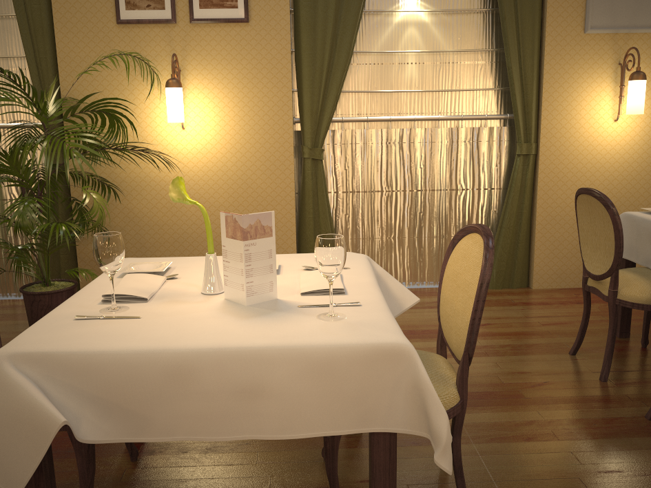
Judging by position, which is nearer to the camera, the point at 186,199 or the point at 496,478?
the point at 186,199

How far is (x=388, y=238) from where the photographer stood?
484 cm

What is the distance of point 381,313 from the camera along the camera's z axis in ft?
5.65

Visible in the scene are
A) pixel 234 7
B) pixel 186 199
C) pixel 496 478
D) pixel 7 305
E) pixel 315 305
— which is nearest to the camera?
pixel 315 305

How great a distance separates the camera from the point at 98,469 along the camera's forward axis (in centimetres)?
234

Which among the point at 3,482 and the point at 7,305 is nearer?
the point at 3,482

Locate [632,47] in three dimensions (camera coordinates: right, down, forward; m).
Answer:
(2.16, -1.38, 4.30)

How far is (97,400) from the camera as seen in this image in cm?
149

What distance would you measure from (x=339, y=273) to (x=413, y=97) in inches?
132

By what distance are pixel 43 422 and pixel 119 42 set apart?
3560 millimetres

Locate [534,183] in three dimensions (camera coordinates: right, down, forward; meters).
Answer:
(1.61, -0.47, 4.70)

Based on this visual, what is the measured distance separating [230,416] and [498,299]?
3.37 metres

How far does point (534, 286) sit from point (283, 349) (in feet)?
12.2

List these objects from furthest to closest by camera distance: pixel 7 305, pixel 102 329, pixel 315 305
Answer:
1. pixel 7 305
2. pixel 315 305
3. pixel 102 329

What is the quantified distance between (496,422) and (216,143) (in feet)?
9.29

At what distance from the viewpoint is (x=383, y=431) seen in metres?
1.55

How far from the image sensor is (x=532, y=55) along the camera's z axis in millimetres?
4476

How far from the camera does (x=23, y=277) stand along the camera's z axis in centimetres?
478

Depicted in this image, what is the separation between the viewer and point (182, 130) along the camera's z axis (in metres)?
4.45

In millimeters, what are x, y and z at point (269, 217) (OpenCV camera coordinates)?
(-169, -80, 1827)

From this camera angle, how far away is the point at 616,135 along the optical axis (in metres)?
4.59

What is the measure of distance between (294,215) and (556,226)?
6.62 feet

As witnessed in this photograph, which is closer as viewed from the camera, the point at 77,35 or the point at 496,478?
the point at 496,478
